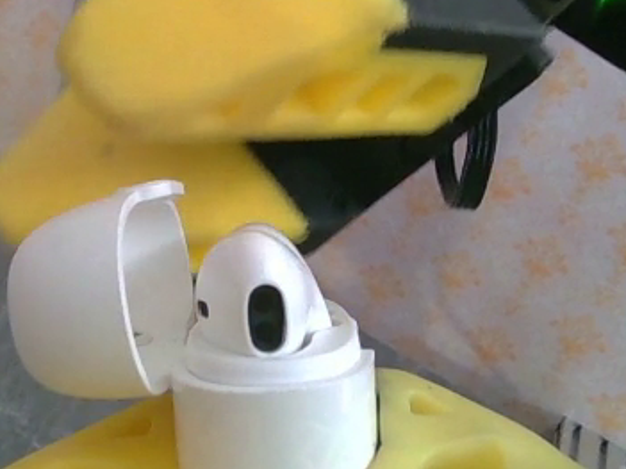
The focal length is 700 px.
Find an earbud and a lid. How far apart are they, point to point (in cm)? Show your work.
Earbud: at (261, 302), depth ≈ 6.6 cm
Lid: at (102, 300), depth ≈ 6.3 cm
Gap across the image ≈ 1.4 cm
Depth gap = 6.6 - 6.3 = 0.3 cm
Straight-line distance = √(gap across the image² + depth gap²) = √(1.4² + 0.3²) = 1.4 cm
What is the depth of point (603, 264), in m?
0.72
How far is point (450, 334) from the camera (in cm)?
81.7
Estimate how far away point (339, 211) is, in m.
0.15
